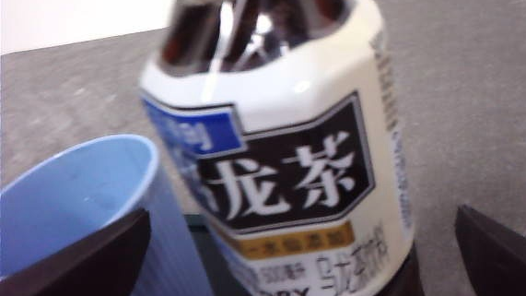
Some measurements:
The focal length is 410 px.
The arm's lateral step to align the jaws with the bottle @ column 285, row 150 is 0.005 meters to the left.
